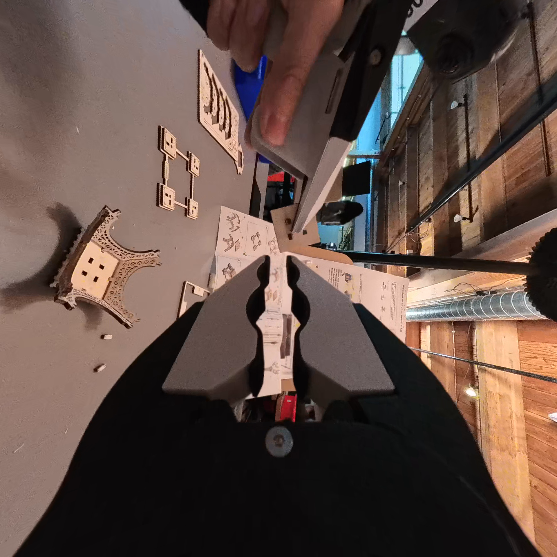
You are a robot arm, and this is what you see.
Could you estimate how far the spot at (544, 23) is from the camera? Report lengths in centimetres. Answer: 281.2 centimetres
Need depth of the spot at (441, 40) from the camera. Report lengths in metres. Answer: 0.154 metres
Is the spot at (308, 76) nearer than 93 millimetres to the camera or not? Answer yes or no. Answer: no
